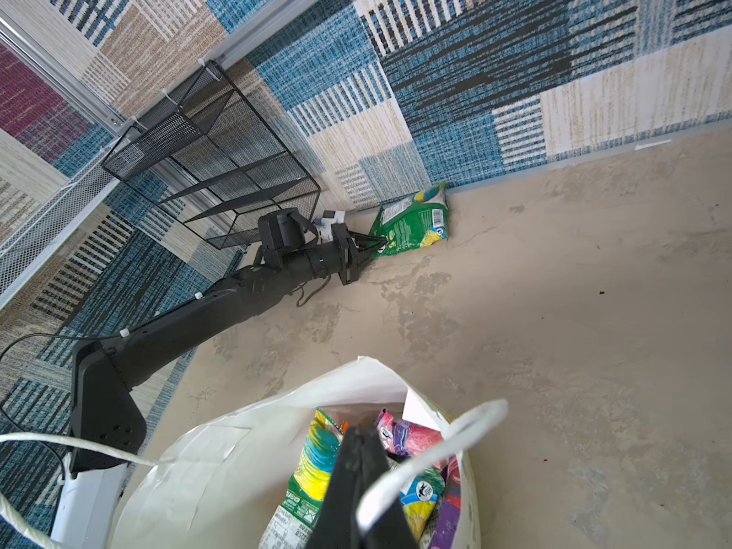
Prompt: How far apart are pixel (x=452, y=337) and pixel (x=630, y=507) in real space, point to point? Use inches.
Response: Around 9.0in, point to point.

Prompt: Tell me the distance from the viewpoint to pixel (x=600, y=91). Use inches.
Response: The depth is 17.9in.

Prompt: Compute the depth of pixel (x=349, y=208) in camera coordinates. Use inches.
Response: Looks like 30.6in.

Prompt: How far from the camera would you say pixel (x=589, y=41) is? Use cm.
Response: About 41.6cm from the camera.

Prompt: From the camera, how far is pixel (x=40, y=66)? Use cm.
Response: It's 62.0cm away.

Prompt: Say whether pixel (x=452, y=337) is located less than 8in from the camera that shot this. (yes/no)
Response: No.

